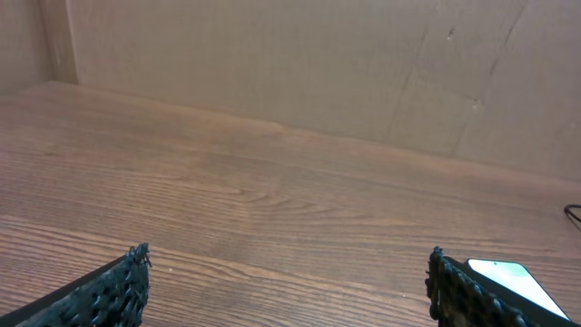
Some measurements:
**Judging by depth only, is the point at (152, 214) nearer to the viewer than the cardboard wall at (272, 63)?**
yes

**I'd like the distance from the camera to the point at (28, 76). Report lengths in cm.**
Maybe 60.4 cm.

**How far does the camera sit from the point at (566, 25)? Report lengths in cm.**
Roughly 50.0 cm.

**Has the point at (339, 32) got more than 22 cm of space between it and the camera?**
yes

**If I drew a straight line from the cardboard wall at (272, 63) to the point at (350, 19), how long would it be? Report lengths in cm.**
Roughly 16.5 cm in a straight line.

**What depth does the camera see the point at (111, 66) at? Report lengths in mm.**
617 mm.

